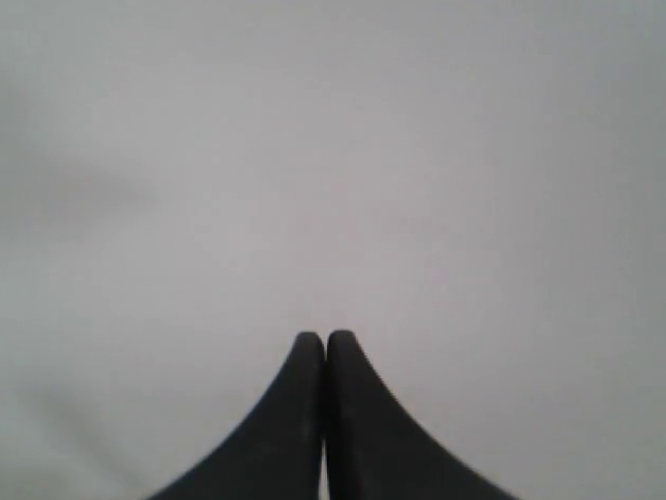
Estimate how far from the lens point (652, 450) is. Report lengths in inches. 22.4
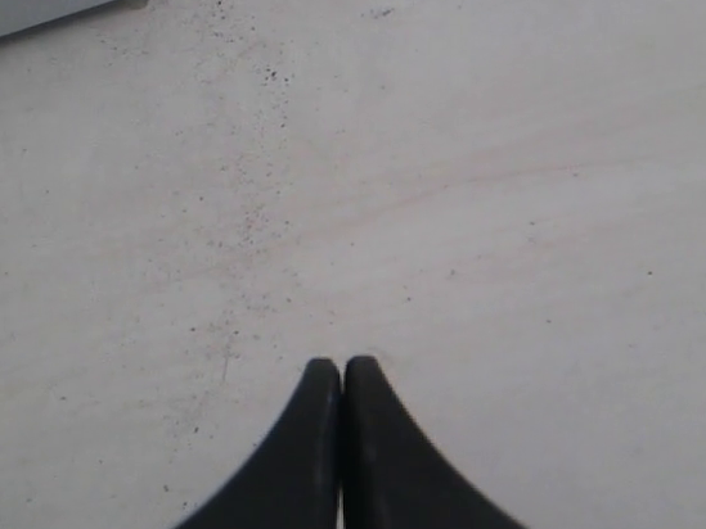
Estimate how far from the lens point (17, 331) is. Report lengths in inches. 8.2
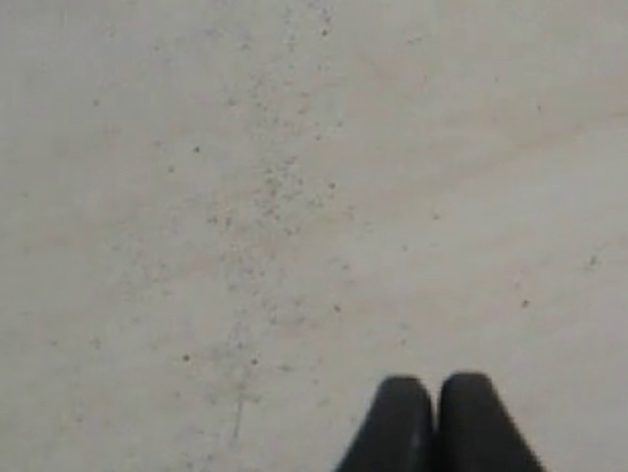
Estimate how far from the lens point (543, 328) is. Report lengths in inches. 7.3
